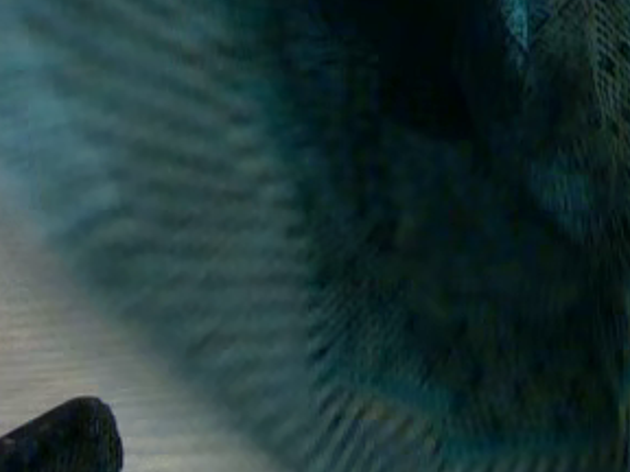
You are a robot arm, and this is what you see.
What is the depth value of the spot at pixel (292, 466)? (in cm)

27.5 cm

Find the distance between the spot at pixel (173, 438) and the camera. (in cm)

28.6 cm

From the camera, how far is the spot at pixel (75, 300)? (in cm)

29.7 cm

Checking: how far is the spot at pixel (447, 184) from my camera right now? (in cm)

26.6 cm

